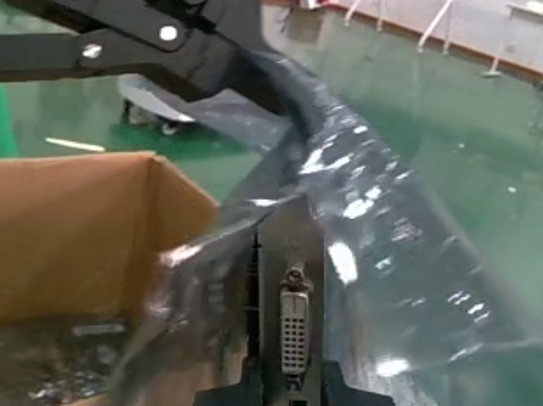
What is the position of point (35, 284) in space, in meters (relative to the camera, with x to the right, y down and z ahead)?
(-0.178, 0.061, 0.522)

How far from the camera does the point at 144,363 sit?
185mm

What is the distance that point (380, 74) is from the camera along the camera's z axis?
5346mm

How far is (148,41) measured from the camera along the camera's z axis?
0.19 m

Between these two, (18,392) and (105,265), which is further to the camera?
(105,265)

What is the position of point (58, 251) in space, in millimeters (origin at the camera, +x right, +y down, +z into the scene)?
(-161, 36, 522)

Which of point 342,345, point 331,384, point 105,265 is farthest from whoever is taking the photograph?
point 105,265

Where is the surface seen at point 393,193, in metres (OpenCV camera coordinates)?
(0.032, -0.003, 0.185)

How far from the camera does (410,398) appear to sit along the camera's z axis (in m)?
0.18

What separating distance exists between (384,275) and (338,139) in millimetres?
37

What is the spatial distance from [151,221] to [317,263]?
414mm

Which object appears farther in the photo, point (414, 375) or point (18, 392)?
point (18, 392)

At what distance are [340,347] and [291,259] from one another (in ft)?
0.08

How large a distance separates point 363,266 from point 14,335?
40.1 cm

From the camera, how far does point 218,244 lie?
165 millimetres

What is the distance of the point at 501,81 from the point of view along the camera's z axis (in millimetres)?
6222

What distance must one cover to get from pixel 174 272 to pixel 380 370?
57 mm

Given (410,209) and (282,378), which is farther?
(410,209)

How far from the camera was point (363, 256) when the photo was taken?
17.6cm

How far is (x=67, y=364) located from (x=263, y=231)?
37.8 cm

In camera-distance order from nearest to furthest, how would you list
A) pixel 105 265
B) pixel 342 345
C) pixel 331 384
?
pixel 331 384, pixel 342 345, pixel 105 265

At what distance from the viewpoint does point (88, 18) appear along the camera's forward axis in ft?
0.59

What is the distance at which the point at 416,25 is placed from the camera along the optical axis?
692.3cm
